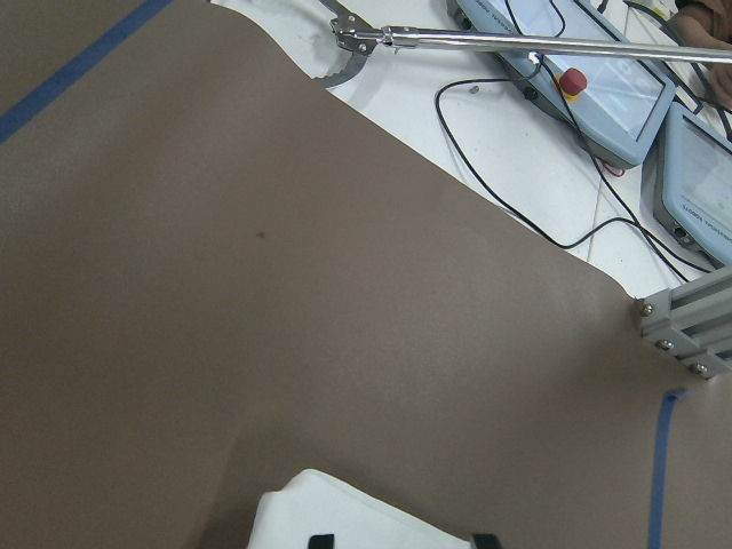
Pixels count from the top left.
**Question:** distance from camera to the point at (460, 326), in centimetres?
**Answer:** Around 30.2cm

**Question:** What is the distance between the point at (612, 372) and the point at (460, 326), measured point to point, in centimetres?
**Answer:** Around 11.5cm

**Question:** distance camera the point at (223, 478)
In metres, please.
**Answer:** Around 0.217m

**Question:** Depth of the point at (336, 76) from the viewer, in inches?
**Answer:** Around 19.1in

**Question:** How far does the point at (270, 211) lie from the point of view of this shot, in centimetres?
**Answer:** Around 27.8cm

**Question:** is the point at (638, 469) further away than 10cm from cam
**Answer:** Yes

